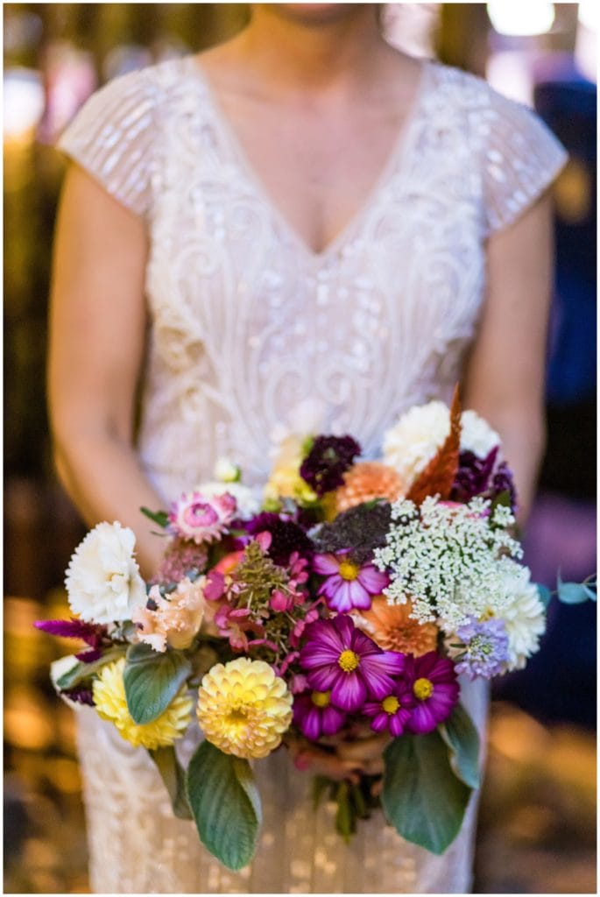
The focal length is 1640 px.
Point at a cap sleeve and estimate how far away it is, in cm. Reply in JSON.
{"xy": [117, 138], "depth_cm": 153.0}
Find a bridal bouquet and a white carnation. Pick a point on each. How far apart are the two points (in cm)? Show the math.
Bridal bouquet: pixel (314, 629), depth ≈ 117.7 cm
White carnation: pixel (433, 437), depth ≈ 130.6 cm
Difference in the image plane ≈ 16.8 cm
Depth difference = 130.6 - 117.7 = 12.9 cm
Straight-line distance = √(difference in the image plane² + depth difference²) = √(16.8² + 12.9²) = 21.2 cm
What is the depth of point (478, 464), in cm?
127.0
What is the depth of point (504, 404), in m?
1.572
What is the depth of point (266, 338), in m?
1.530
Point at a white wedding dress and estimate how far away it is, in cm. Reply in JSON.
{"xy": [260, 377], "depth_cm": 153.1}
